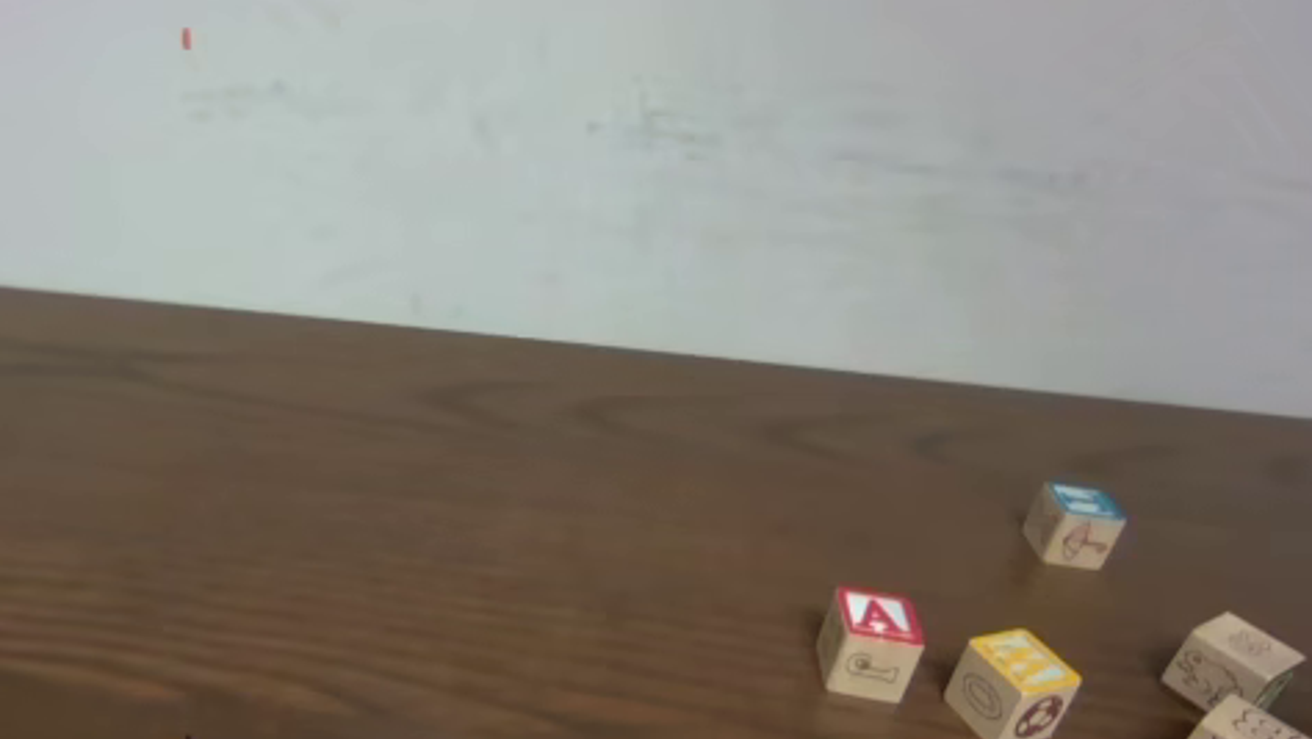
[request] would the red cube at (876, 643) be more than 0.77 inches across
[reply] Yes
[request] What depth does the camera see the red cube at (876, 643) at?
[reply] Roughly 336 millimeters from the viewpoint.
